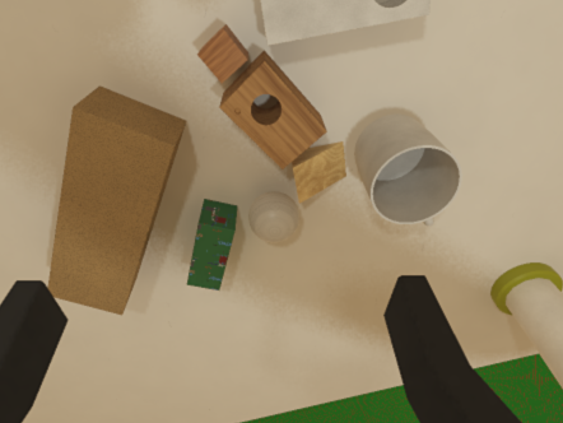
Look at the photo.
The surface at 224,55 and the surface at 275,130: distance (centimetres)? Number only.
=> 8.1
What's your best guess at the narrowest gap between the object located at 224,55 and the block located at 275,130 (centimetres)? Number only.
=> 0.8
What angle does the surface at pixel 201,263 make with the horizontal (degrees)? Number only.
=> 0
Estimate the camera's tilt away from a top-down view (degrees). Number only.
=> 33
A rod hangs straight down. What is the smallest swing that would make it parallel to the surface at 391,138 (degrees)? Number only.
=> 1
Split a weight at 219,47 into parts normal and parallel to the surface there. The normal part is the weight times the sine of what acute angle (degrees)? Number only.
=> 90
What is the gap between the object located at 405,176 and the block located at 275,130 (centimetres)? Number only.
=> 4.9
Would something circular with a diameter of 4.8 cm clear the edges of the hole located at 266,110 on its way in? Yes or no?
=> No
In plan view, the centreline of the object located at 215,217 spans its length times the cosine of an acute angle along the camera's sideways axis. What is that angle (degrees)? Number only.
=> 74
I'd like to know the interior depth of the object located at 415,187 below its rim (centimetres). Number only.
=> 8.6
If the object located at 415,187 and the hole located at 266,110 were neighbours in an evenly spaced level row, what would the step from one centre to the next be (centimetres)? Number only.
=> 15.4
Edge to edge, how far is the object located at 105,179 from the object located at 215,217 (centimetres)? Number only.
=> 4.7
